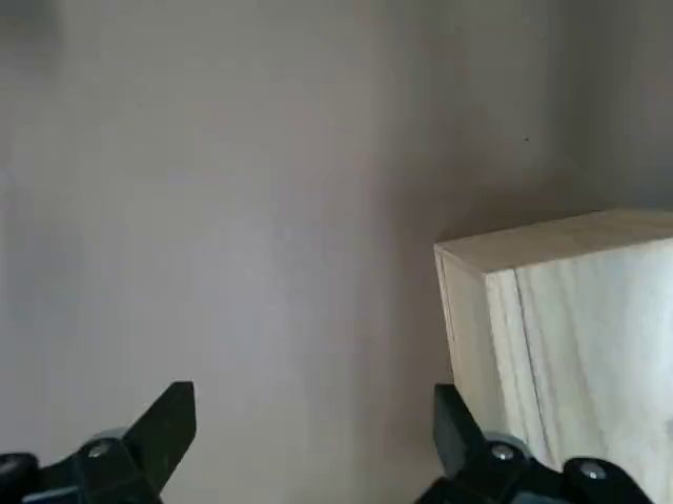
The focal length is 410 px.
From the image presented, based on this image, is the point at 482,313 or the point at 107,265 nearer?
the point at 482,313

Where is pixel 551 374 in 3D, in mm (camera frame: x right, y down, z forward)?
(201, 110, 381)

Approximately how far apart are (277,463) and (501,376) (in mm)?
402

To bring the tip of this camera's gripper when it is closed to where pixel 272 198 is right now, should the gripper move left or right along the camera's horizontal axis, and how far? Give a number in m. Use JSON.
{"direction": "left", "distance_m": 0.082}

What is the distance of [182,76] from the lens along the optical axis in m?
0.537

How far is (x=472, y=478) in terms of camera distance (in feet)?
0.286

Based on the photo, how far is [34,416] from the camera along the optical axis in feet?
2.007

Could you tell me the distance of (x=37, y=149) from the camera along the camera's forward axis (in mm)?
553

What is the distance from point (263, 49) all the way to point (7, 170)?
38.9 cm

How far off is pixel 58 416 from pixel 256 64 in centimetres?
59.2

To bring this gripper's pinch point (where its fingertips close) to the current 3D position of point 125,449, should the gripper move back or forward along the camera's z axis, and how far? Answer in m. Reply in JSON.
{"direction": "back", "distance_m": 0.057}

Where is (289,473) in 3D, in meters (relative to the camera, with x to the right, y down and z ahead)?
(-0.075, 0.332, 0.625)

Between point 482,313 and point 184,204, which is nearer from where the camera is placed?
point 482,313

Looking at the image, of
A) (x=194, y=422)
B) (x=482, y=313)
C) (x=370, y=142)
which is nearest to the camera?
(x=194, y=422)

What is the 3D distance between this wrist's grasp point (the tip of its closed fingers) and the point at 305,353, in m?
0.450

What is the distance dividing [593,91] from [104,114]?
65.4 centimetres

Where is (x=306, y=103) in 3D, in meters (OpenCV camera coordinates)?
(-0.042, -0.206, 0.541)

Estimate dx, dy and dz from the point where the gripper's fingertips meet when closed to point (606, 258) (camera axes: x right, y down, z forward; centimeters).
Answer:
(25.2, -5.0, 21.2)

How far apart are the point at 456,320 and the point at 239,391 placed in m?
0.333

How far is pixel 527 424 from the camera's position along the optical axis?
1.274ft

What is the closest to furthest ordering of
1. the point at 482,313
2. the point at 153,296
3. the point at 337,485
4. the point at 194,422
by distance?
the point at 194,422 → the point at 482,313 → the point at 153,296 → the point at 337,485

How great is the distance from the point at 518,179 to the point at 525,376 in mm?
289

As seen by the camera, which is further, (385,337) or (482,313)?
(385,337)

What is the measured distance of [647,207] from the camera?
559 millimetres

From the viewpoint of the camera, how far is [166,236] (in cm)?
57.0

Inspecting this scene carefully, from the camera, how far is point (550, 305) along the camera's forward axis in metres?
0.371

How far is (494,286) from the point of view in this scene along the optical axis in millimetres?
367
